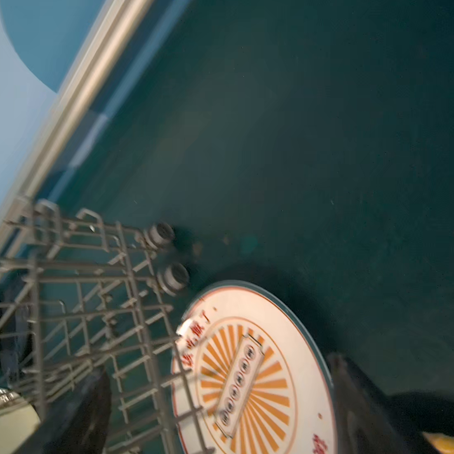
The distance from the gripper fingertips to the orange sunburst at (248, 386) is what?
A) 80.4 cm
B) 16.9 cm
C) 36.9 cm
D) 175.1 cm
B)
